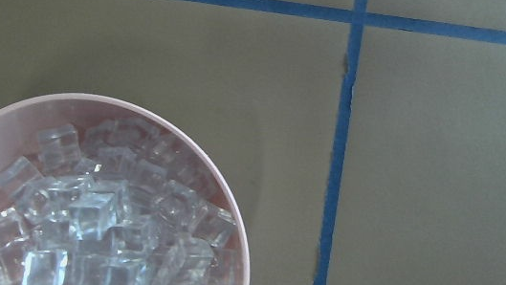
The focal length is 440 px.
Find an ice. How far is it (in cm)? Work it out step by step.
Location: (5, 225)
Edge pixels: (1, 212), (11, 241)
Size in pixels = sqrt((11 - 1)**2 + (241 - 212)**2) = 31 px
Actual size ~ 2.1 cm
Depth = focal length * actual size / size in pixels = 440 * 2.1 / 31 = 29.8 cm
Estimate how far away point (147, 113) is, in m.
0.252
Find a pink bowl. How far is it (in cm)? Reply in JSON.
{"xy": [1, 138], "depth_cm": 27.9}
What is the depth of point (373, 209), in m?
0.345
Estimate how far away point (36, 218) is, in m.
0.299
